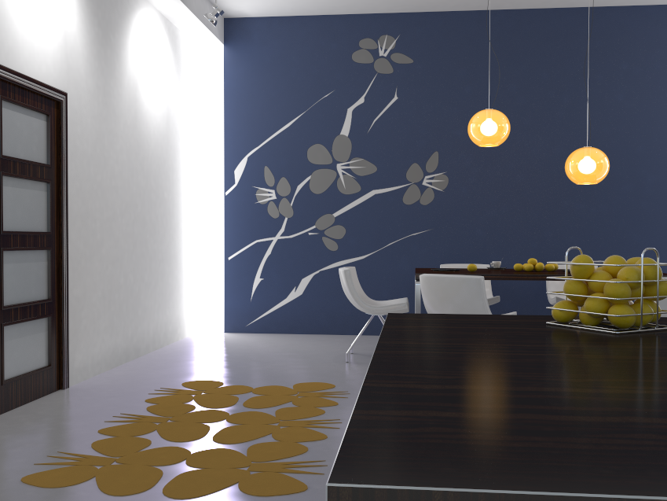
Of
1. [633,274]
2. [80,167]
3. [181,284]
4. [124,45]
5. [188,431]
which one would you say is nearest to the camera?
[633,274]

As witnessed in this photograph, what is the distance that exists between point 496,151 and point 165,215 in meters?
3.51

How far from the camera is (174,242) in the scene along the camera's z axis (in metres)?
7.06

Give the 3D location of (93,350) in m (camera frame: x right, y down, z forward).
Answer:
(-1.82, 0.76, 5.30)

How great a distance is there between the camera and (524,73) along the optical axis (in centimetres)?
740

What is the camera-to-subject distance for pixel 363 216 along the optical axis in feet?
25.0

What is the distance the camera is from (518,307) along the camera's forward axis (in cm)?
744

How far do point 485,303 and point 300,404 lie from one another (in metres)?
1.45

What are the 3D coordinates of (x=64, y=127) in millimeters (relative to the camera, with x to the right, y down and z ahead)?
(-1854, -851, 4837)

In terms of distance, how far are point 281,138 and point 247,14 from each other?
1390mm

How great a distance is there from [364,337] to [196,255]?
2.08m

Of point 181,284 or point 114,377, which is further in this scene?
point 181,284

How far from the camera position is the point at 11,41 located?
13.8ft

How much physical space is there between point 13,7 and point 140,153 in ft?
6.73

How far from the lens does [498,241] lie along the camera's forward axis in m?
7.46

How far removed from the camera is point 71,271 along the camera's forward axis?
16.3 ft

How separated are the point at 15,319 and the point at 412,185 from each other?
4.45 metres

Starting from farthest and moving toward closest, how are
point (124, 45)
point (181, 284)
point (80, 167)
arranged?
point (181, 284)
point (124, 45)
point (80, 167)

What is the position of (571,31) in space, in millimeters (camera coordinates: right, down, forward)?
(2508, -2309, 7341)

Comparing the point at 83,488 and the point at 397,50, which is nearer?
the point at 83,488

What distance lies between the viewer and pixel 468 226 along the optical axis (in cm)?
749

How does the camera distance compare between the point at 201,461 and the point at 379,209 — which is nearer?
the point at 201,461

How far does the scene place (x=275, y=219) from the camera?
304 inches
